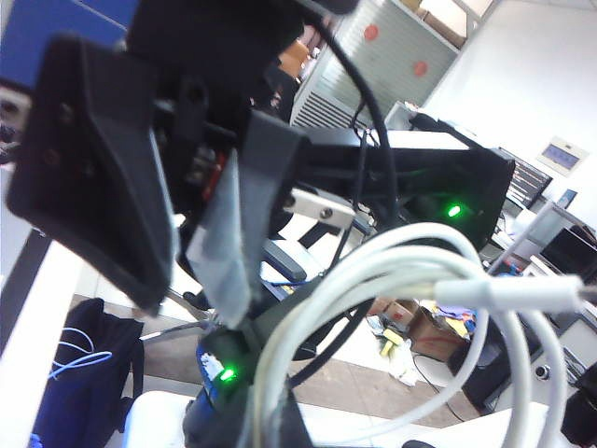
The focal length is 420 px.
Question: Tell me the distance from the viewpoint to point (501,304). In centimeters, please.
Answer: 9.2

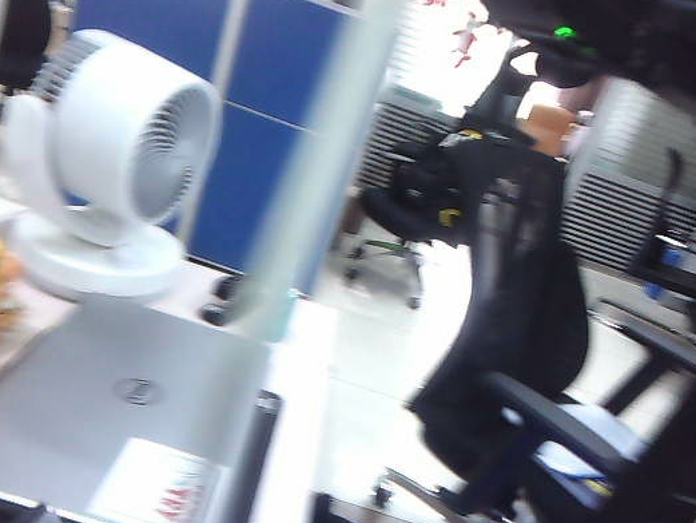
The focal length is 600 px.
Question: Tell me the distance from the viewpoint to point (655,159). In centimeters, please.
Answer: 457.8

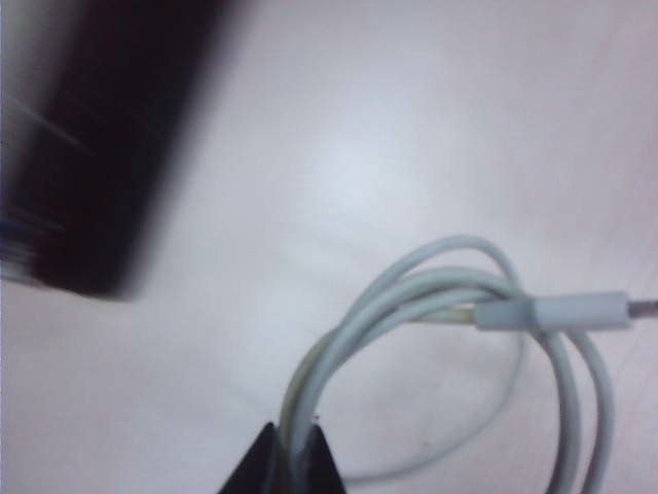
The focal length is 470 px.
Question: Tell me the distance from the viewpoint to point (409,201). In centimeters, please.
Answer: 18.0

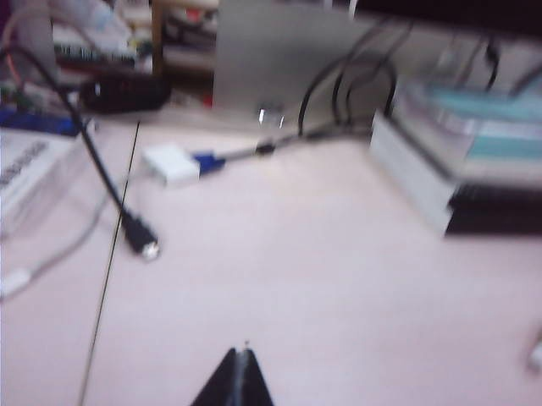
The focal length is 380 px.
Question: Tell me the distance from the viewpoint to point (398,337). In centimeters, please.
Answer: 28.1

